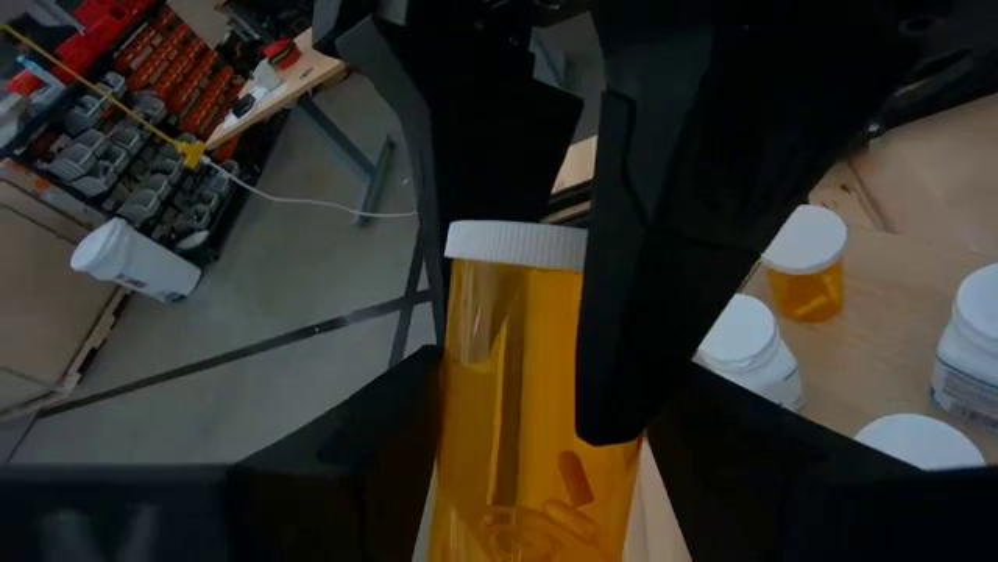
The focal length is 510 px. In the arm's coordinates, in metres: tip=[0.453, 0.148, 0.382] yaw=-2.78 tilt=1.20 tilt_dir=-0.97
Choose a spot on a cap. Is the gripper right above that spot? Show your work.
Cap: at (507, 242)
Where the gripper would land: (549, 373)
Error right in the picture ≈ 0.012 m (measured in the arm's xy plane; from this camera angle, the point appears left of the landing spot)
Error up in the picture ≈ 0.000 m
Picture right, in the arm's axes = (cos(yaw), sin(yaw)) = (cos(-2.78), sin(-2.78)) = (-0.935, -0.354)
Picture up, in the arm's axes = (-sin(yaw), cos(yaw)) = (0.354, -0.935)
Move = error right × picture right + error up × picture up = 0.012 × (-0.935, -0.354) + 0.000 × (0.354, -0.935) = (-0.011, -0.004) m
New position = tip + move = (0.453, 0.148) + (-0.011, -0.004) = (0.442, 0.144) m
Length of the move = √((-0.011)² + (-0.004)²) = 0.012 m
Lined up (within 0.02 m)? 0.012 < 0.02, so yes
